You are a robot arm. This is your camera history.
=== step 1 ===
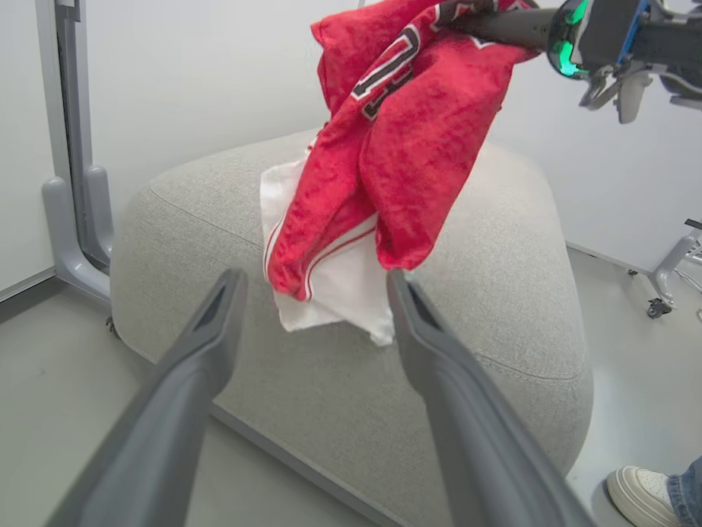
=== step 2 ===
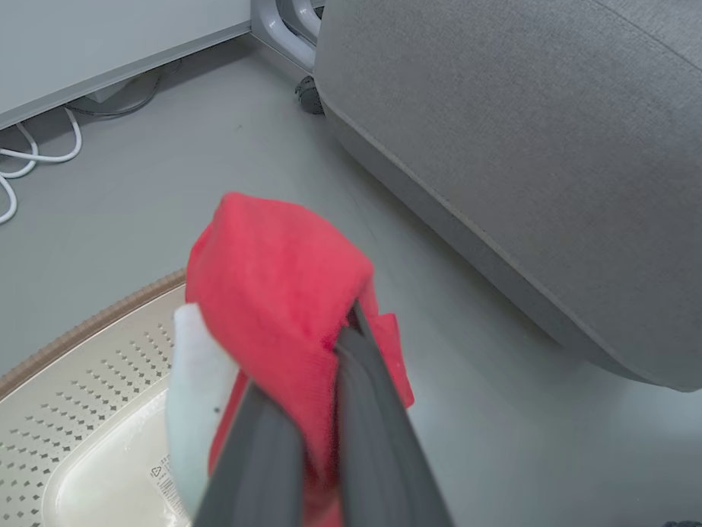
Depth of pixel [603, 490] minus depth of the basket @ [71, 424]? About 126 mm
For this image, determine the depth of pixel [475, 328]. About 495 mm
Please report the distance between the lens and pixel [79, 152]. About 501 mm
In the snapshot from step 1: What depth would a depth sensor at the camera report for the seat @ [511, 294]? About 372 mm
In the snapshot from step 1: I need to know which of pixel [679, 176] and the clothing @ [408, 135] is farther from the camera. Pixel [679, 176]
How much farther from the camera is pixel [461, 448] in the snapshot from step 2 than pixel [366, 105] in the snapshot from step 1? 189 mm
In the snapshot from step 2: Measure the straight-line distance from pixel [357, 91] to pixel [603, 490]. About 531 mm
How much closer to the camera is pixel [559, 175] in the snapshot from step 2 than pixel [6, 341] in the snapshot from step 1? 244 mm
